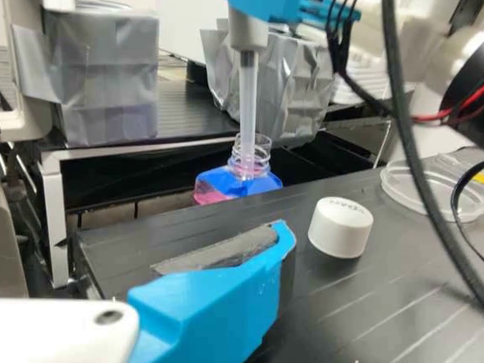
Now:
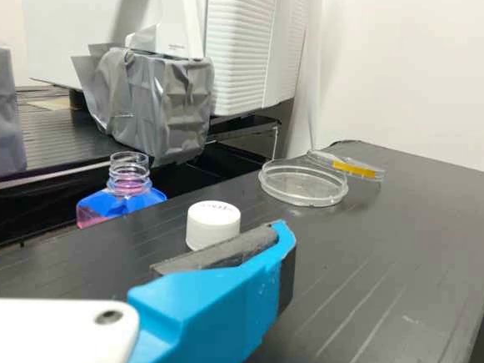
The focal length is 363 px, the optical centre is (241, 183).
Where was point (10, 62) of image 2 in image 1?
[158, 32]
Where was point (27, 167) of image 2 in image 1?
[157, 135]
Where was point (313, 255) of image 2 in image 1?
[451, 279]
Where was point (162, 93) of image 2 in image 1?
[288, 74]
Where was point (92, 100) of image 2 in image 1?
[213, 75]
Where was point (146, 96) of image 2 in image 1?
[270, 76]
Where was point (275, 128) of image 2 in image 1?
[388, 122]
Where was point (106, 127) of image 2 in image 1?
[222, 103]
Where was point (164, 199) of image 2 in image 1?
[281, 186]
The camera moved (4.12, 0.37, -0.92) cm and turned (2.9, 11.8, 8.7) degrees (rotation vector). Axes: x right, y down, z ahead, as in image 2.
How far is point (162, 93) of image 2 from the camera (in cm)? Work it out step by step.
In image 1: (288, 74)
Lens distortion: small
Without the rotation = (288, 74) rotated by (-2.9, -11.8, -8.7) degrees = (198, 94)
Shift in x = 198 - 162 = 36 px
Pixels from centre = 198 - 241 = -43 px
Depth = (focal length * move right - pixels from centre * move ahead) / shift = (363 * 4.12 - (-43) * (-0.92)) / 36 = (1495.56 - 39.56) / 36 = 1456 / 36 = 40.4 cm
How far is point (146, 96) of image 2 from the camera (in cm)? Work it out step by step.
In image 1: (270, 76)
Lens distortion: small
Without the rotation = (270, 76) rotated by (-2.9, -11.8, -8.7) degrees = (180, 97)
Shift in x = 180 - 146 = 34 px
Pixels from centre = 180 - 241 = -61 px
Depth = (focal length * move right - pixels from centre * move ahead) / shift = (363 * 4.12 - (-61) * (-0.92)) / 34 = (1495.56 - 56.12) / 34 = 1439.44 / 34 = 42.3 cm
